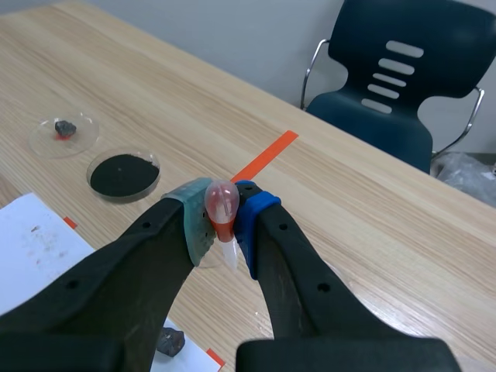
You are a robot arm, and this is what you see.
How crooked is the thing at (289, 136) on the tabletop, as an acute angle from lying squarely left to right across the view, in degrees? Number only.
52
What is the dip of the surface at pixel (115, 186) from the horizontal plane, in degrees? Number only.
4
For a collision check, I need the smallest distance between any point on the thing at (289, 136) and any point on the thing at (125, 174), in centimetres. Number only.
9.4
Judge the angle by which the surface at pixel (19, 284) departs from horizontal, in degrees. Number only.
1
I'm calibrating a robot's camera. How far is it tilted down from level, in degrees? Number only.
50
